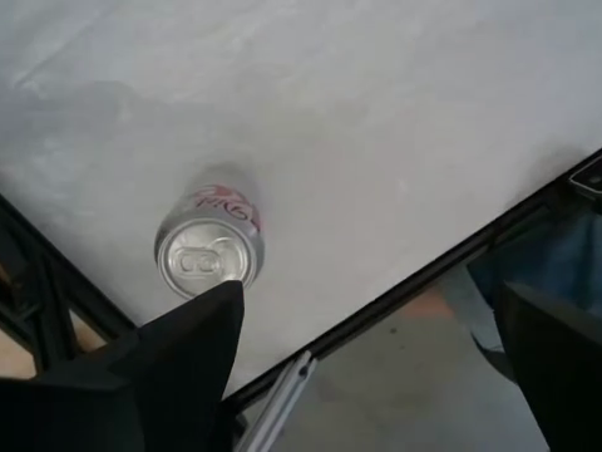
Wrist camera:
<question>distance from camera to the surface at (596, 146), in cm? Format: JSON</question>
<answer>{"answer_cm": 38.0}</answer>
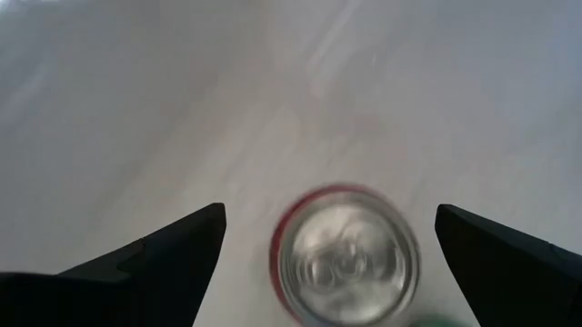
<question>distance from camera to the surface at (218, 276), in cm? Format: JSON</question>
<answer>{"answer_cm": 23.4}</answer>
